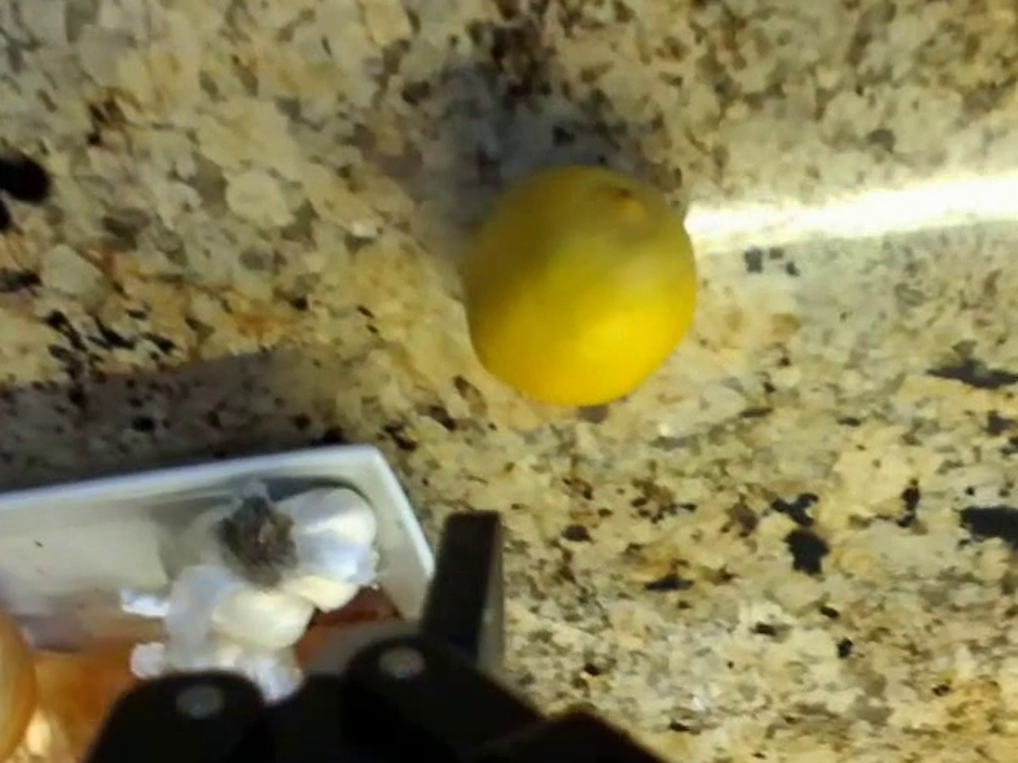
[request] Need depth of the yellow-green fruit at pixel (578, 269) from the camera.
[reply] Around 261 millimeters
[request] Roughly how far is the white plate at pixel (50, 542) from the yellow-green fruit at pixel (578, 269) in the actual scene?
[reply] Around 228 millimeters
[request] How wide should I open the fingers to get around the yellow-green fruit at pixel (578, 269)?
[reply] Around 55 millimeters
